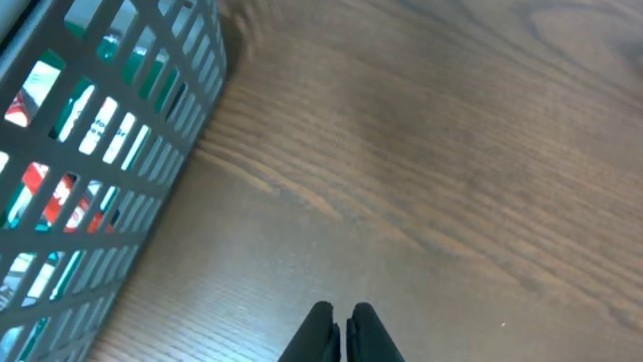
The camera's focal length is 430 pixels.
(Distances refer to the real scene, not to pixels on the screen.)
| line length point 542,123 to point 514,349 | 20 cm |
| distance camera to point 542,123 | 39 cm |
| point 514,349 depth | 36 cm |
